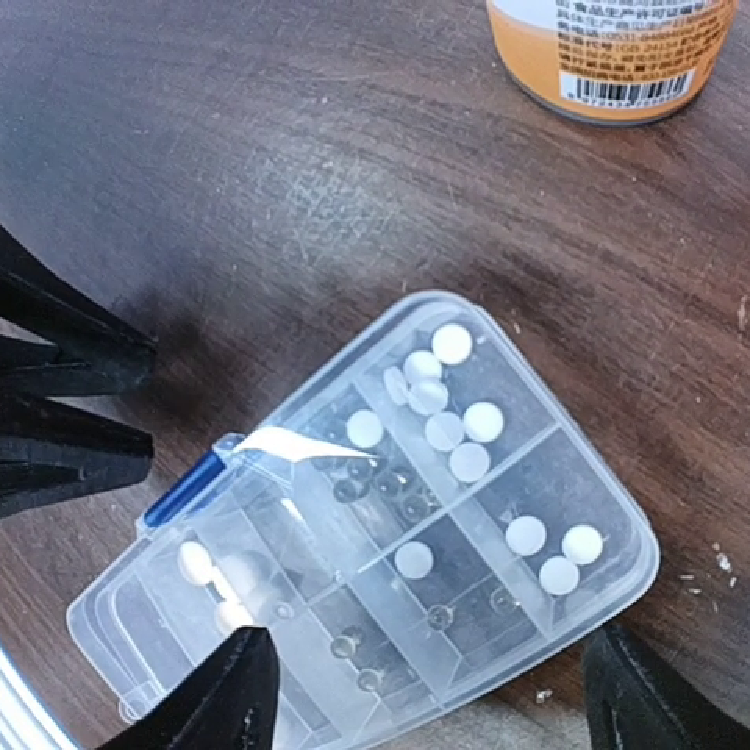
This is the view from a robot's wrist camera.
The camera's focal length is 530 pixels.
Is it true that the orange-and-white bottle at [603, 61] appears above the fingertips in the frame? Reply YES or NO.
YES

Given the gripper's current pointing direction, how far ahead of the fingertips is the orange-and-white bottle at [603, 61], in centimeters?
3.3 centimeters

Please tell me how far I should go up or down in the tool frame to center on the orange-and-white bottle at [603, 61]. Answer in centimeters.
up 10.6 centimeters

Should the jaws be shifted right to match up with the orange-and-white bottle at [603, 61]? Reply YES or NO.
YES

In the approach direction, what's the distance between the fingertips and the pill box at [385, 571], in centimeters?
2.0 centimeters

